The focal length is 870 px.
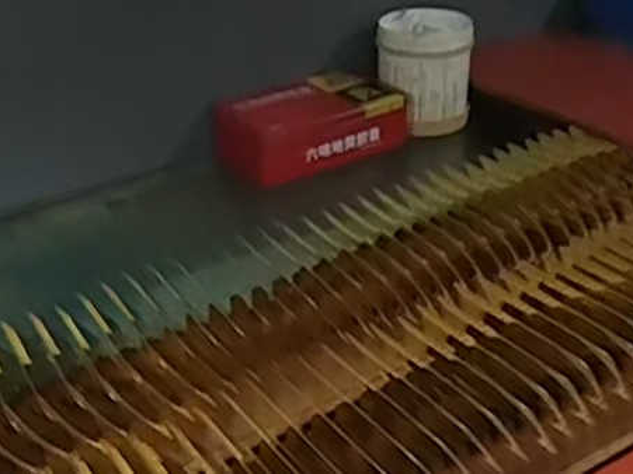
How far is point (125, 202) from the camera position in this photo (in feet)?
2.570

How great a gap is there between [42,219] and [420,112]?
38.5 cm

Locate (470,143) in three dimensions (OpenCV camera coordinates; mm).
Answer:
(162, -98, 922)

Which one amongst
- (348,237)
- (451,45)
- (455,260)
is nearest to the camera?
(455,260)

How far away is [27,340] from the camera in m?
0.563

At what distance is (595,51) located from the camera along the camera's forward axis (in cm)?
112.1

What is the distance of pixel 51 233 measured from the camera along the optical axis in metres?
0.730

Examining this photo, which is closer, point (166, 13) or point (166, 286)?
point (166, 286)

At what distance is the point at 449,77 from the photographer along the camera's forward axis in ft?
2.851

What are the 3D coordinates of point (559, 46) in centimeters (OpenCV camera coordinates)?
(32.0, -25.1, 115.8)

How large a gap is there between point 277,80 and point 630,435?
0.490 metres

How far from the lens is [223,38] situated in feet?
2.720

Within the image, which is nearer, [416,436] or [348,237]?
[416,436]

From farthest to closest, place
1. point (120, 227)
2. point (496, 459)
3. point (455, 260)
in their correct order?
point (120, 227) → point (455, 260) → point (496, 459)

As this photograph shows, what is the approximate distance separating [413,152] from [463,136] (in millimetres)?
67

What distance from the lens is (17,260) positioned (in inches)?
26.08

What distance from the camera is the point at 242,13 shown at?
2.667 feet

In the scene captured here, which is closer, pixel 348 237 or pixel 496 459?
pixel 496 459

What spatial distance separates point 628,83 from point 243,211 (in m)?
0.548

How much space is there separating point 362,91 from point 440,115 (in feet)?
0.281

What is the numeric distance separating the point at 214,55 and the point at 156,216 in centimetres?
17.2

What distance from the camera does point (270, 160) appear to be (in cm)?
78.2

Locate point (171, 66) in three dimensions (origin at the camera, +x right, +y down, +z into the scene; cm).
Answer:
(-14.2, -16.8, 85.2)
